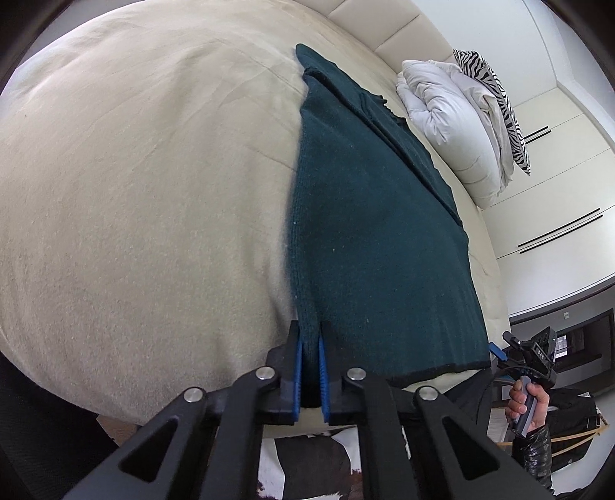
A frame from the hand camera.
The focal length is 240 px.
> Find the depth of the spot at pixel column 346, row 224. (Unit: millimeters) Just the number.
168
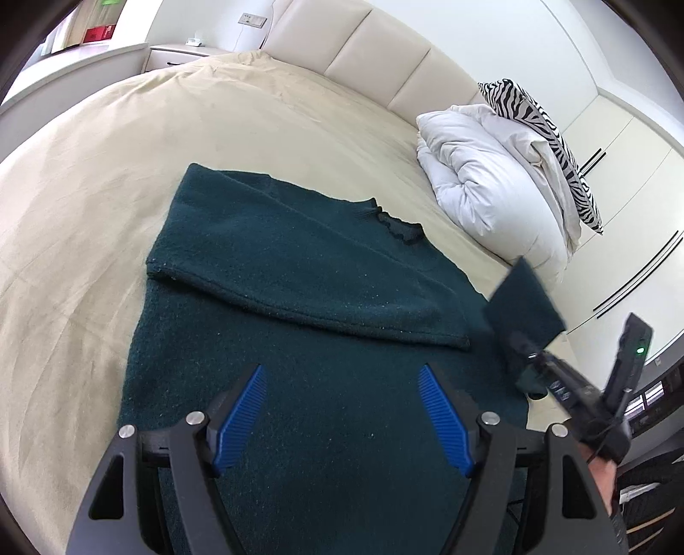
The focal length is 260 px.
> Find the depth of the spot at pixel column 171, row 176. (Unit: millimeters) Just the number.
196
